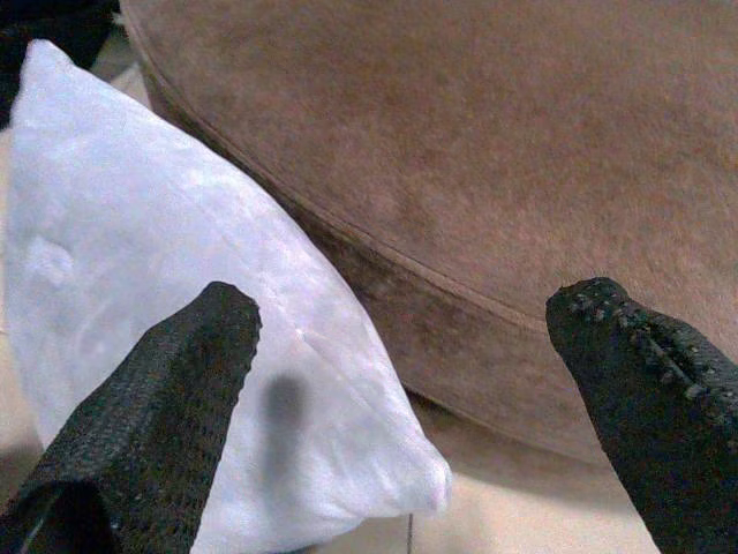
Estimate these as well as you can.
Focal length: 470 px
Q1. What distance is the spot at column 261, row 419 from the camera at?
a: 6 in b: 14 in c: 9 in
A1. a

Q2. Which is further into the scene, the spot at column 301, row 139 or the spot at column 626, row 421?
a: the spot at column 301, row 139 b: the spot at column 626, row 421
A2. a

Q3. Find the distance between the spot at column 96, row 186 and the camera.
a: 12 in b: 8 in c: 5 in d: 17 in
A3. b

Q4. Work out which of the spot at column 723, row 36 and the spot at column 439, row 282 is closer to the camera.
a: the spot at column 723, row 36 b: the spot at column 439, row 282
A4. b

Q5. how far away is the spot at column 65, row 189 from the camera in this shot
a: 8 in b: 4 in
A5. a

